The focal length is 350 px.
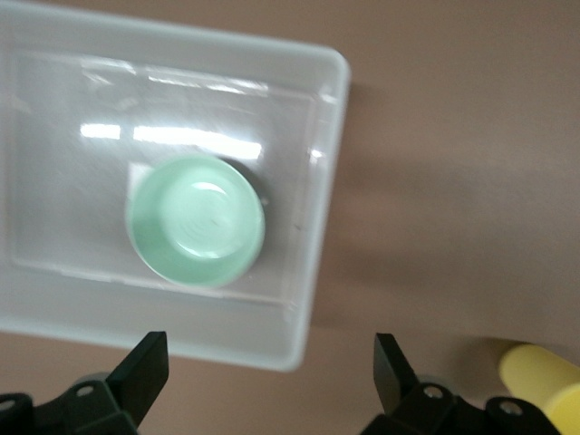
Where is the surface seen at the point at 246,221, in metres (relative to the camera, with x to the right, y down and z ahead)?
(-0.046, 0.000, 0.347)

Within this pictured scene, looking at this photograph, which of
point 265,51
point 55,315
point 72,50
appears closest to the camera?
point 265,51

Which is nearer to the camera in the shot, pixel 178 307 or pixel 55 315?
pixel 55 315

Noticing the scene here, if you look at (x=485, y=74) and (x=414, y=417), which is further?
(x=485, y=74)

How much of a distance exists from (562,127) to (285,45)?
0.941 ft

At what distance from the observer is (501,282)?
14.30 inches

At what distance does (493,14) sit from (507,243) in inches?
8.57

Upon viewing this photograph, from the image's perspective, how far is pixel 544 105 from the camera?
33.3 centimetres

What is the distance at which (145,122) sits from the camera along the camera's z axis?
333 millimetres

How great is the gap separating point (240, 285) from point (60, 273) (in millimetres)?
186

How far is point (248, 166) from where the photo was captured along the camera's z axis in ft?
1.117

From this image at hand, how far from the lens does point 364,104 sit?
0.332 m

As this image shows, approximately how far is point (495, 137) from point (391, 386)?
0.303 m

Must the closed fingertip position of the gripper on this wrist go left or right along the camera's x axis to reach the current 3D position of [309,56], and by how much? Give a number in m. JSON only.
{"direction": "right", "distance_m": 0.022}

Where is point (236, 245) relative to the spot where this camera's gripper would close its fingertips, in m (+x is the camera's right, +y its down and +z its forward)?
(-0.046, -0.039, 0.188)

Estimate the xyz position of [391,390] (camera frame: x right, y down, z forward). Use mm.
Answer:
(35, 60, 123)

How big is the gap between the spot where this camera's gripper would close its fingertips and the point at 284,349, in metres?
0.144

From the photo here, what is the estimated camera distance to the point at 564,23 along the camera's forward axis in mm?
320

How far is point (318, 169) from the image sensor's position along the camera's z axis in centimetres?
32.4

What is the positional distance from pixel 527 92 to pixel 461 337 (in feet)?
0.833

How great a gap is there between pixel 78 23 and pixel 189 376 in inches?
13.36

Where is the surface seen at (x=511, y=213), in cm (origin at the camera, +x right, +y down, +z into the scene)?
(22.0, -0.8, 35.1)

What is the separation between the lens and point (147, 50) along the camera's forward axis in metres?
0.282

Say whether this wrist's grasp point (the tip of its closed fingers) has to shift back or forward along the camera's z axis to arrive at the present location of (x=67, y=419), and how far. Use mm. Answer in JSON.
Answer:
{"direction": "back", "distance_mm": 71}

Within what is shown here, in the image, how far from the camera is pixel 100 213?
0.348m

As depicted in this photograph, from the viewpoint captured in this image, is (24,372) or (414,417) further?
(24,372)

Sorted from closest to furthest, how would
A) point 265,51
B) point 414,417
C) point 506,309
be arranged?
point 414,417
point 265,51
point 506,309
